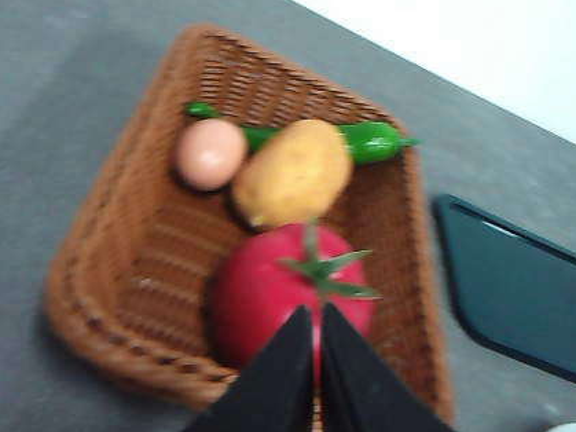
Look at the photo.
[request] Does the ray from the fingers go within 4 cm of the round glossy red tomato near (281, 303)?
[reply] no
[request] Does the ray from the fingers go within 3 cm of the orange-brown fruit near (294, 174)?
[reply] no
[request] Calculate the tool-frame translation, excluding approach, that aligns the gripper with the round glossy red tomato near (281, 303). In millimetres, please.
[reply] 17 mm left and 85 mm down
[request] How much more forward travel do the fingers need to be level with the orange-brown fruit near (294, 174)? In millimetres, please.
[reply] 241 mm
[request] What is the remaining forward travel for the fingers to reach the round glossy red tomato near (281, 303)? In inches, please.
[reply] 5.5 in
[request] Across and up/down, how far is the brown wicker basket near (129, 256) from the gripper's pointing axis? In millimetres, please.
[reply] 100 mm left and 87 mm down
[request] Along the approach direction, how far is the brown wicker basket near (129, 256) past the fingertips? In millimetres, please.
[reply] 190 mm
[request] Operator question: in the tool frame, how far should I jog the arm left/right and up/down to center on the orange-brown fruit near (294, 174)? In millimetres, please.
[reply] 14 mm left and 59 mm down
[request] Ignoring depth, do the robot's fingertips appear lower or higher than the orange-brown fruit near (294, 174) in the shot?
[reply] lower
